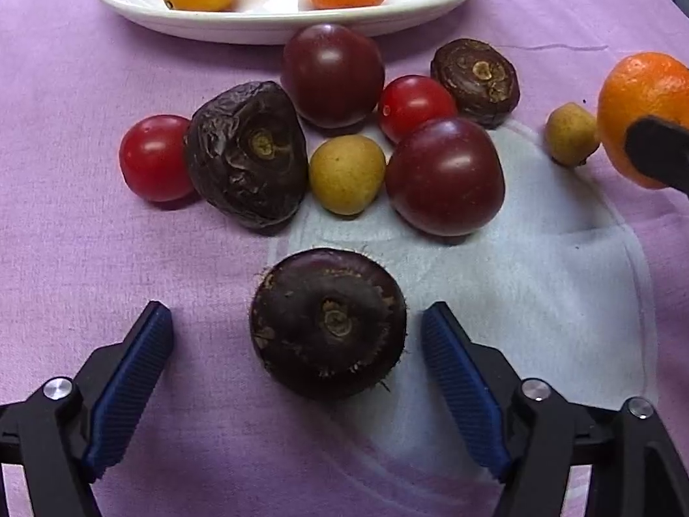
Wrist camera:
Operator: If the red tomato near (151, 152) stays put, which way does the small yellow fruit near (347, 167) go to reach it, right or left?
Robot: left
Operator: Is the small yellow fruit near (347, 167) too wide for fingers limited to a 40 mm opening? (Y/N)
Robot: N
